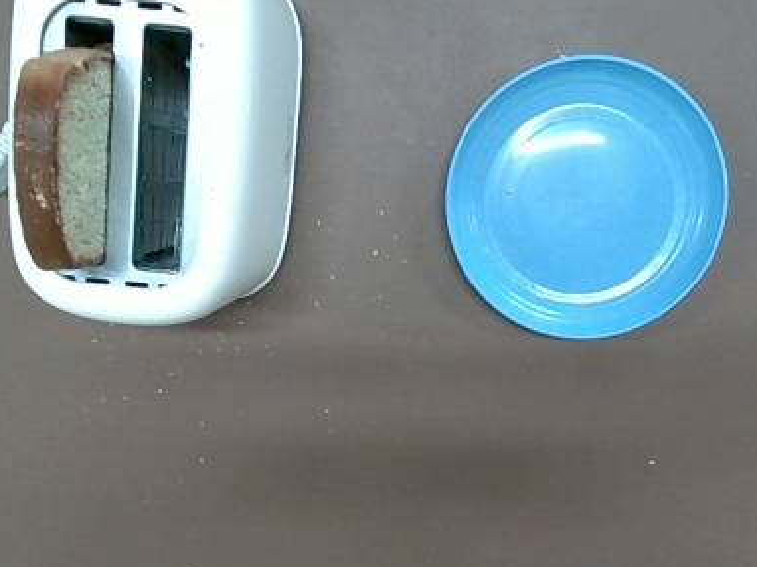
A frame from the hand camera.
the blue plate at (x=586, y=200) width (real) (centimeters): 19.8
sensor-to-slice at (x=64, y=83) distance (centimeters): 34.0
